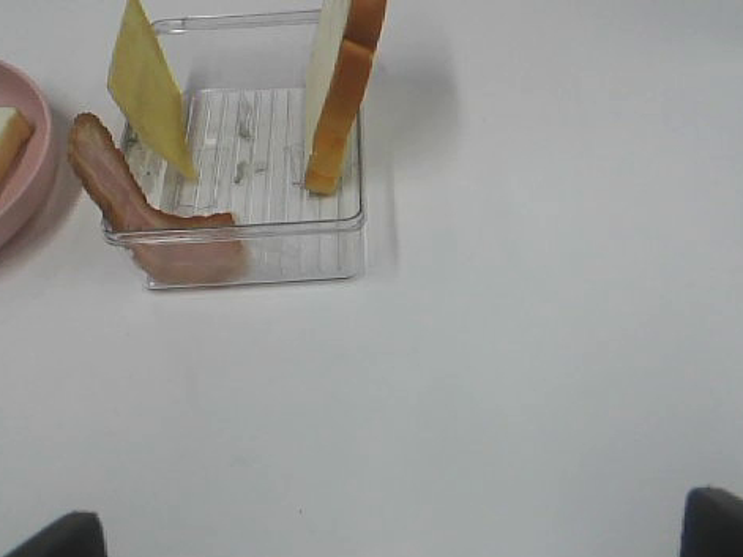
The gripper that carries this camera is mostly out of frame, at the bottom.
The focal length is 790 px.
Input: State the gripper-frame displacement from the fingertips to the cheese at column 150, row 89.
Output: left 12.8 centimetres; up 4.9 centimetres; forward 39.4 centimetres
